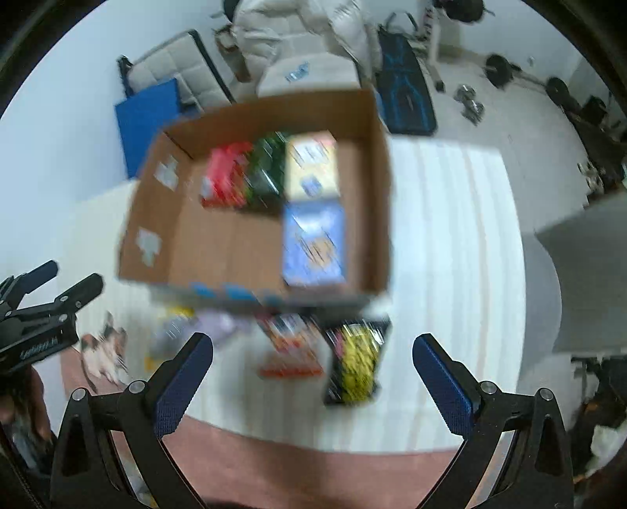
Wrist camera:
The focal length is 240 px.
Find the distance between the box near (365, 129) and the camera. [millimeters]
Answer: around 286 millimeters
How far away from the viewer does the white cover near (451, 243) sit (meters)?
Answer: around 0.276 meters
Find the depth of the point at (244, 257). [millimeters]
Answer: around 315 millimeters
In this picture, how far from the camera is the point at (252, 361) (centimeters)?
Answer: around 29.4 centimeters
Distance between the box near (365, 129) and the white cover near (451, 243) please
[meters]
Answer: around 0.189 meters
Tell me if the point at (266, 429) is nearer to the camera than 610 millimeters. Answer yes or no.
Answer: yes
